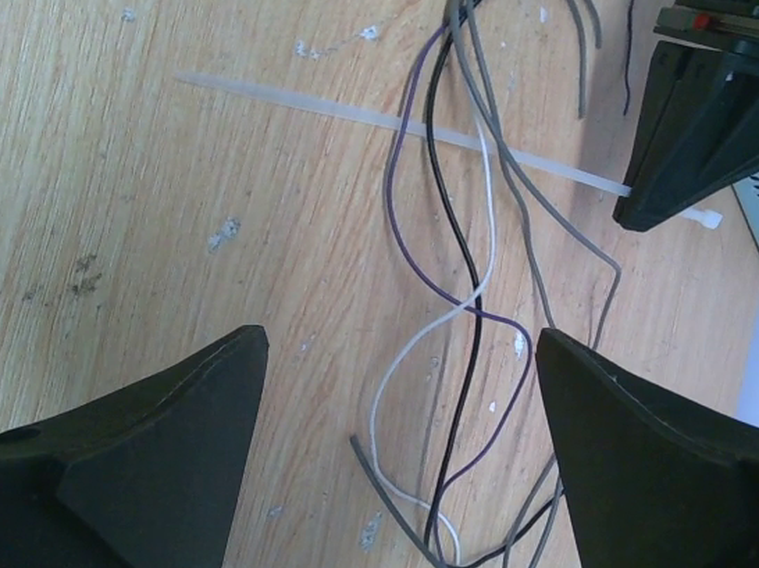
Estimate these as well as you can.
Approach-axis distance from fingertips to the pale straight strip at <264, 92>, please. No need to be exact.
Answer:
about 0.07 metres
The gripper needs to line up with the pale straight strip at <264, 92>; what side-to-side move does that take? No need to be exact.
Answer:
left: 0.04 metres
